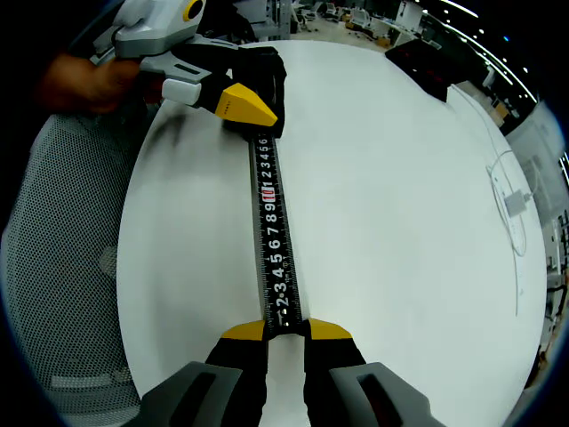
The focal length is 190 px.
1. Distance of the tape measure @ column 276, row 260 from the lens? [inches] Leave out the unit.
4.7
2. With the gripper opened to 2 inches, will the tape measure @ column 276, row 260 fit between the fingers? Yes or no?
Yes.
